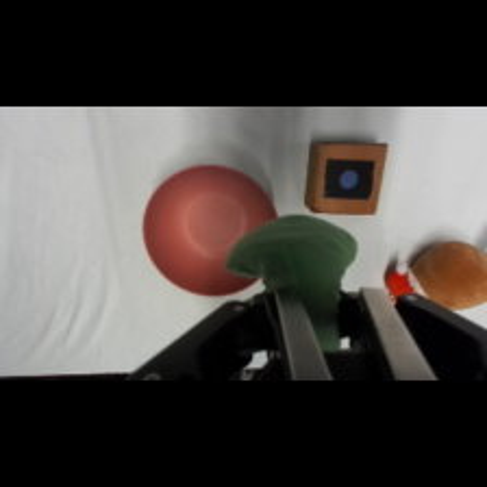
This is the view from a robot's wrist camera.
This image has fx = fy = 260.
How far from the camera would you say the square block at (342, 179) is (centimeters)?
approx. 33.3 centimeters
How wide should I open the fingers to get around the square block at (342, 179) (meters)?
approx. 0.089 meters
